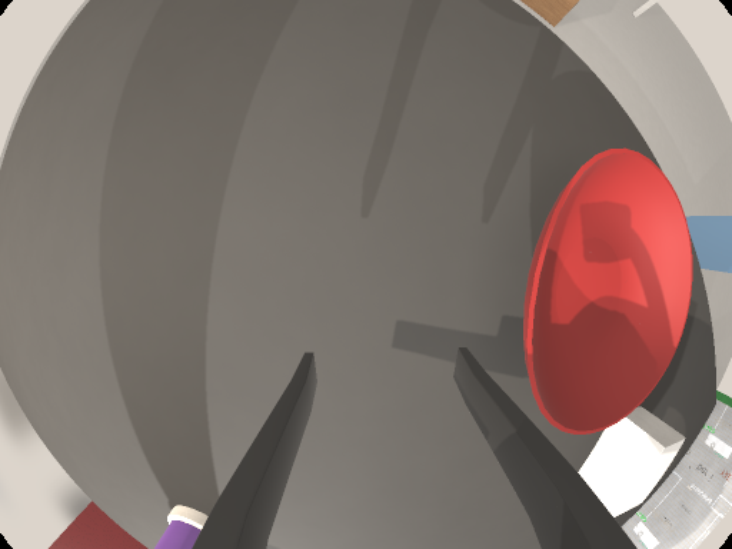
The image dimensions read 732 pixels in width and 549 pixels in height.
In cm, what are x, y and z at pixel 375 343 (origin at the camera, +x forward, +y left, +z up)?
(16.7, -0.6, -4.3)

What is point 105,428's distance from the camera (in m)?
0.186

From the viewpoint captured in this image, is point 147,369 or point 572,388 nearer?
point 572,388

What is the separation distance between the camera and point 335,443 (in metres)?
0.177

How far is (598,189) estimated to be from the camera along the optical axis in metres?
0.133

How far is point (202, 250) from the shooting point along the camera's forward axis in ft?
0.529

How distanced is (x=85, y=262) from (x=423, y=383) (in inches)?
12.13

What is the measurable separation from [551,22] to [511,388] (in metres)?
1.950

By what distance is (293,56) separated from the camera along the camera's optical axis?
5.70 inches

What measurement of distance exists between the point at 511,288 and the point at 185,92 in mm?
273

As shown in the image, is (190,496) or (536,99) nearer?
(536,99)

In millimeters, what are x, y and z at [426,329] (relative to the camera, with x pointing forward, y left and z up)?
(166, -37, -34)

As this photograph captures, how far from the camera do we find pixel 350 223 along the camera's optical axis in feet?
0.521

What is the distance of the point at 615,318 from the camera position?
0.526 ft

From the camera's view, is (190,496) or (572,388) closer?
(572,388)

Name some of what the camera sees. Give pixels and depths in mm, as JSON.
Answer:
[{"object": "box", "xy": [616, 451], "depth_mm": 151}, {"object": "bowl", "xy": [606, 292], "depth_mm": 159}]

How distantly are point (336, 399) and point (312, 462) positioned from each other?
67 mm

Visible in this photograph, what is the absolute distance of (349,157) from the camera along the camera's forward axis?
0.506 feet
